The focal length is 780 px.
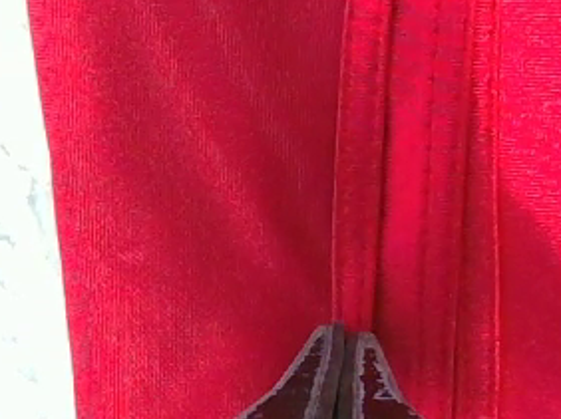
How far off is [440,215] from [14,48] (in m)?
0.091

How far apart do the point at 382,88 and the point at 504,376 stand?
57mm

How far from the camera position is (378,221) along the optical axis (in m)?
0.138

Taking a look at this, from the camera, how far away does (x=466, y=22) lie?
0.128 m

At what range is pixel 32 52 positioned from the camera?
0.507 ft

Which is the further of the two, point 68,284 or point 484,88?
point 68,284

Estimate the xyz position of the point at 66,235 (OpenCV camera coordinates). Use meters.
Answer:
(-0.042, 0.005, 0.160)

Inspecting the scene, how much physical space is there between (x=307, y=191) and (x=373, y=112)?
1.9cm

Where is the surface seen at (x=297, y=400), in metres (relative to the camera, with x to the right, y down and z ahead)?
(0.002, 0.026, 0.104)

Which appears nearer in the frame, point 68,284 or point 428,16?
point 428,16

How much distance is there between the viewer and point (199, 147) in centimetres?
14.7

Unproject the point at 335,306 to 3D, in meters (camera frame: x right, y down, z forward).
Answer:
(0.010, 0.018, 0.144)

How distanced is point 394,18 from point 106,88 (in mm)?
54

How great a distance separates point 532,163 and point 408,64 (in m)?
0.027

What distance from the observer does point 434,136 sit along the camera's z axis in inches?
5.23

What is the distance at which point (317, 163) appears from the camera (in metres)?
0.141

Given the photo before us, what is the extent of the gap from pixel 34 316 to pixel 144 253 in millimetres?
39

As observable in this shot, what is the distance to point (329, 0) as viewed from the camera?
0.135 metres

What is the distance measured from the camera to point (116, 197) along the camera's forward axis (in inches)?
6.01

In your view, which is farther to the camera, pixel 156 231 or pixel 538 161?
pixel 156 231

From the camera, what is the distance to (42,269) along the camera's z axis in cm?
17.3
